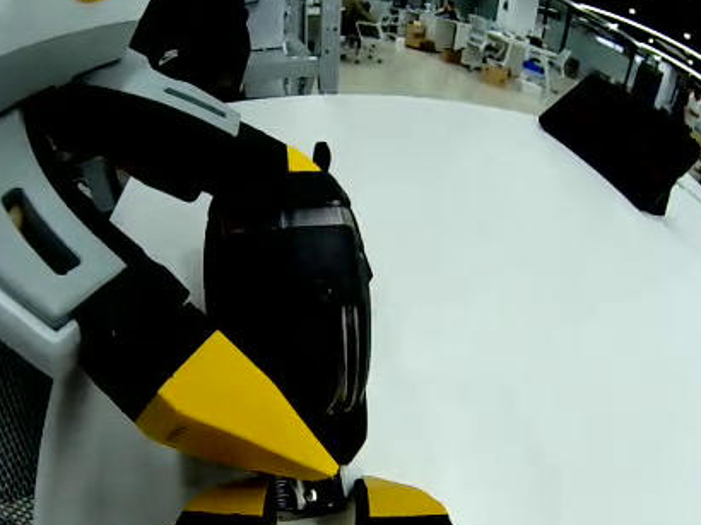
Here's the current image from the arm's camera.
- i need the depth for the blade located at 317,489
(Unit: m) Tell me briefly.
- From the viewpoint of this photo, the blade located at 317,489 is 0.108 m away.
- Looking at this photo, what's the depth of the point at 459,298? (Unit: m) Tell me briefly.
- The distance from the camera to the point at 459,298 is 0.195 m.
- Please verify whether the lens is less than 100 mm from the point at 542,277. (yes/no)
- no
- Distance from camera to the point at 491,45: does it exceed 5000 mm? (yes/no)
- no
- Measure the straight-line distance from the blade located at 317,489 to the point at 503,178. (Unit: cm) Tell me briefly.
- Between the blade located at 317,489 and the point at 503,178, the distance is 29.2 cm.
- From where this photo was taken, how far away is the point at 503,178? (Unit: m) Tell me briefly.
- From the viewpoint of this photo, the point at 503,178 is 0.304 m away.
